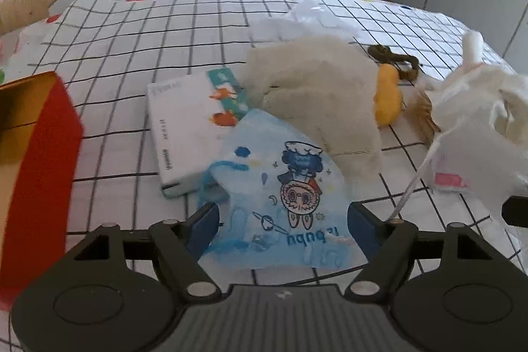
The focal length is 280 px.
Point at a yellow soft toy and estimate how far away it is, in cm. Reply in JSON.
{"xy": [388, 97], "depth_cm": 24.4}
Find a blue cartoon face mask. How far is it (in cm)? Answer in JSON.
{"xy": [287, 190], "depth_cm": 18.0}
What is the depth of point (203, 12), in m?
0.391
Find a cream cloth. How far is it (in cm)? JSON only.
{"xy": [316, 86], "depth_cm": 21.8}
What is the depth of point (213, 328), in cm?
4.5
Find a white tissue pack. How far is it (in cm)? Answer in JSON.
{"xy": [190, 123], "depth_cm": 20.6}
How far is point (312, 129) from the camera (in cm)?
22.2
